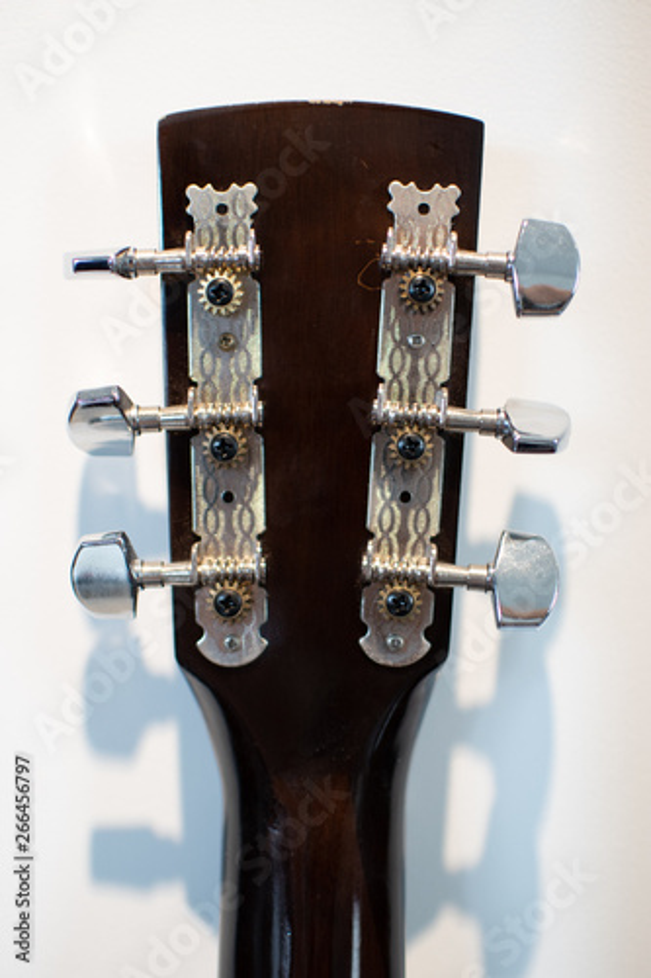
* **the tuner button @ (544,268) aperture needed:** 14 mm
* **length (the chrome tuning peg @ (519,266)):** 43 mm
* **the tuner button @ (544,268) max extent:** 20 mm
* **distance camera to the tuning machine @ (206,423):** 296 mm
